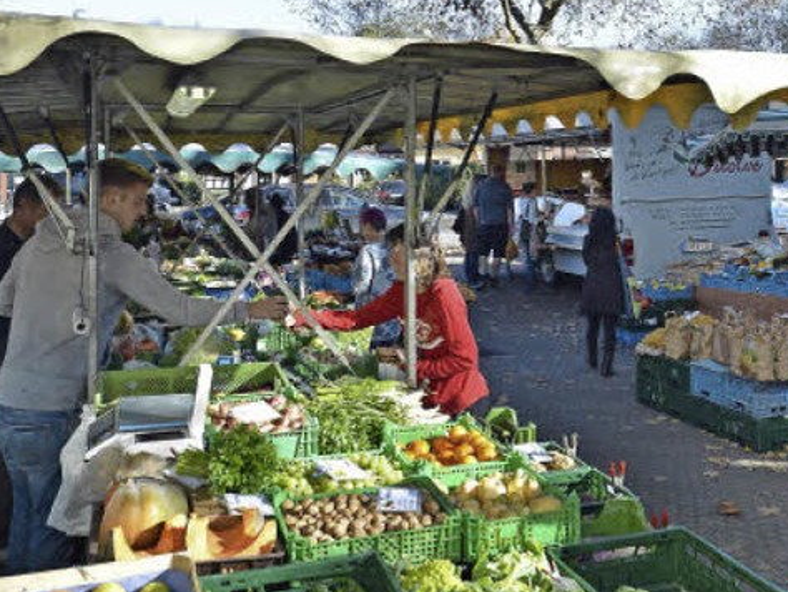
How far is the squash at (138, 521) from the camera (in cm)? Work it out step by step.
Edges: (100, 517), (189, 516)
Actual size ~ 34.2 cm
Size in the image = sqrt((189 - 100)**2 + (517 - 516)**2) = 89 px
Focal length ~ 950 px
Depth = focal length * actual size / size in the image = 950 * 34.2 / 89 = 365.1 cm
